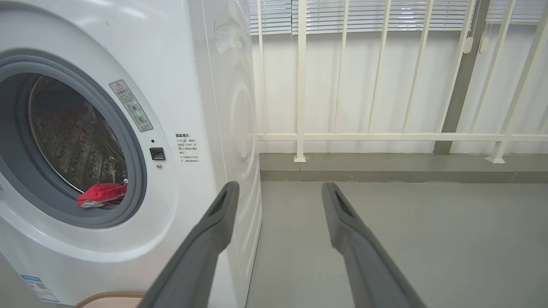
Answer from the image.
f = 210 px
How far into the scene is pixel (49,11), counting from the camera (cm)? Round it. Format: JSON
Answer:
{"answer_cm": 25}
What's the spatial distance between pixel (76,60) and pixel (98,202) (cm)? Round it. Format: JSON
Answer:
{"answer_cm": 30}
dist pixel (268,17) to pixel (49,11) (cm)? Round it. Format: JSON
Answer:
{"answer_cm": 87}
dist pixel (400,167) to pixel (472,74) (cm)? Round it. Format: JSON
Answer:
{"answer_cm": 61}
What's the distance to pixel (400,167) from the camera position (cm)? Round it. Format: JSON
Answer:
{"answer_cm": 108}
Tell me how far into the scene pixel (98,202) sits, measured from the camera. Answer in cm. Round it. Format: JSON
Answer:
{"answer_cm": 45}
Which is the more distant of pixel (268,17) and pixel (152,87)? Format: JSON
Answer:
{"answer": "pixel (268,17)"}
